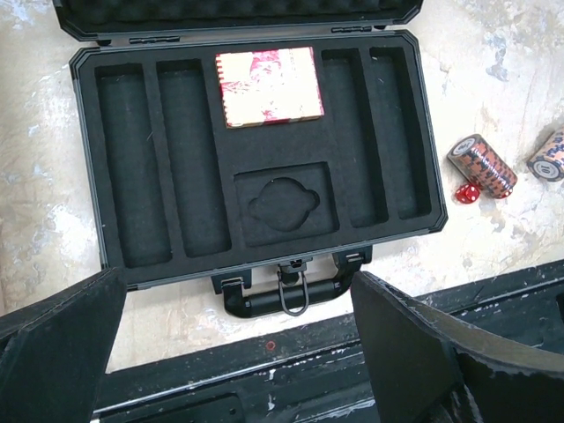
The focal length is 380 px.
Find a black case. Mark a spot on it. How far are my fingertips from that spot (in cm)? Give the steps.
Where the fingertips would meet: at (237, 276), depth ~ 14.8 cm
Black case: at (181, 169), depth ~ 35.0 cm
Forward = object depth - fingertip depth = 35.0 - 14.8 = 20.2 cm
Right of the fingertips ~ -6.2 cm
Down from the fingertips ~ -6.4 cm
Total distance = sqrt(forward**2 + right**2 + down**2) = sqrt(20.2**2 + (-6.2)**2 + (-6.4)**2) = 22.1 cm
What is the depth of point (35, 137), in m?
0.35
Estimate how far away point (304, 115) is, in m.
0.35
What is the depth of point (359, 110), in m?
0.39
